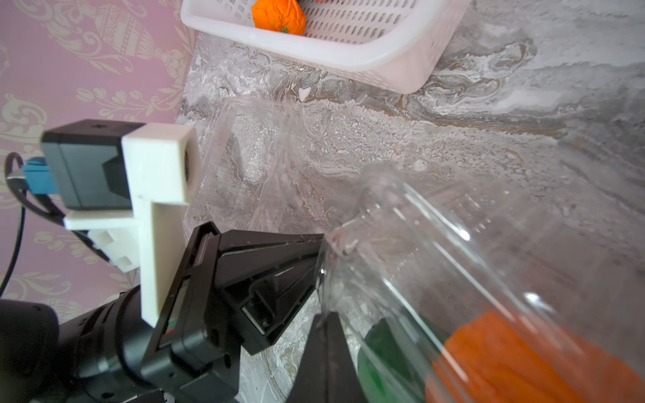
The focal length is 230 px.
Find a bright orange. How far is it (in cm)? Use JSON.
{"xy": [278, 15], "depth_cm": 26.7}
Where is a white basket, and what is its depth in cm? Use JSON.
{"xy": [379, 42], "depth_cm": 11.6}
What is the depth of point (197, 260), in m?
0.150
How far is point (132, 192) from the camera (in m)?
0.093
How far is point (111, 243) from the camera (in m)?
0.111
